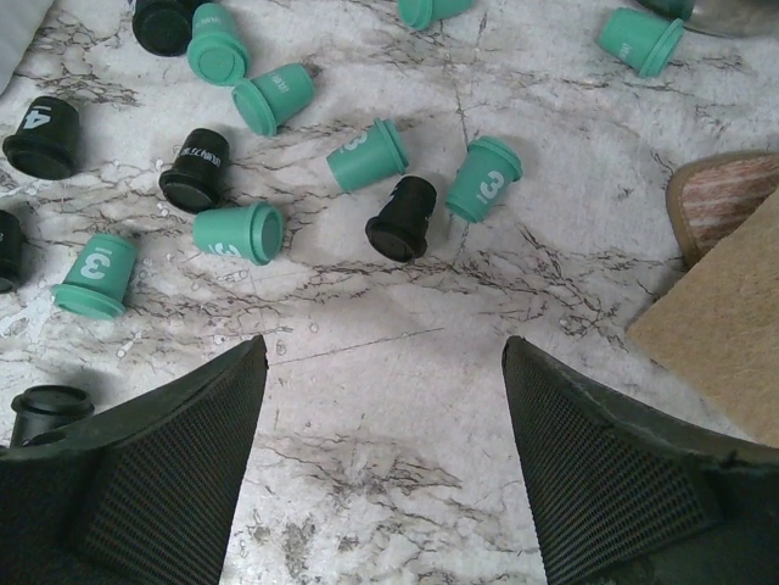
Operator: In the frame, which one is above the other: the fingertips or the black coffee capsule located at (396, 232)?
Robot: the black coffee capsule located at (396, 232)
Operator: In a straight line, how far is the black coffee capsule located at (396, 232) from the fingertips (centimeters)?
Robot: 12.0 centimeters
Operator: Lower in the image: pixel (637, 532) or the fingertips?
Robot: pixel (637, 532)
